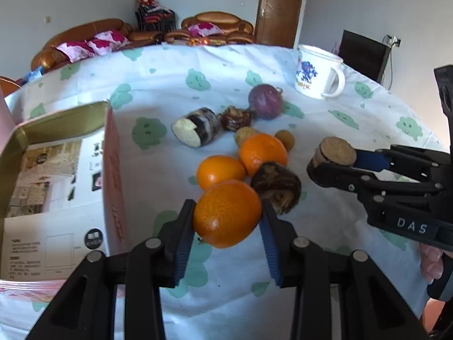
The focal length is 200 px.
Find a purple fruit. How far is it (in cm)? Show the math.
Location: (265, 100)
Endpoints: (248, 101), (282, 101)
Size in pixels = 282 - 248 = 34 px
Real size ≈ 4.6 cm
Depth = focal length · real size / size in pixels = 200 · 4.6 / 34 = 27.1 cm
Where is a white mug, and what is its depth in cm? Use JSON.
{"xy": [318, 66], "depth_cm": 32.9}
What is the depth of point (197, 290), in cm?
11.1
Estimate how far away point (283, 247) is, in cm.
7.6
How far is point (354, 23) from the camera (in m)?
1.763
